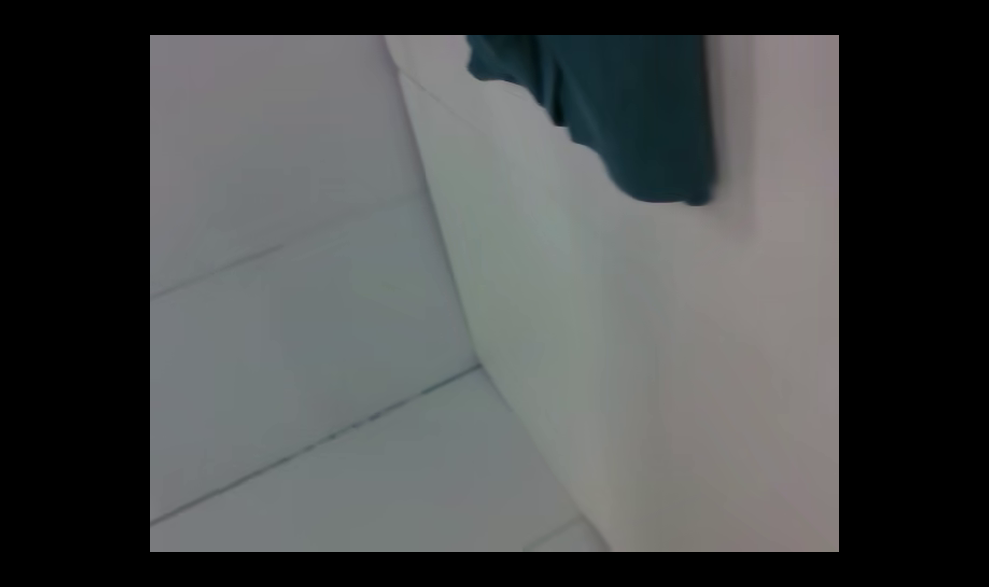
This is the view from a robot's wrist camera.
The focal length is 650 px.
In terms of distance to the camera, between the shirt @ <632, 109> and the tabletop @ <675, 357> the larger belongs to the tabletop.
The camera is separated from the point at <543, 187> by 573 millimeters.
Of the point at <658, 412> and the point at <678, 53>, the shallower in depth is the point at <678, 53>.
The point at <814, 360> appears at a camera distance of 332 millimeters.
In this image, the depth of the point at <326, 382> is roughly 1098 millimeters.
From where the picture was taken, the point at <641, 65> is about 314 millimeters away.
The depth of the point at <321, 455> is 1119 millimeters.
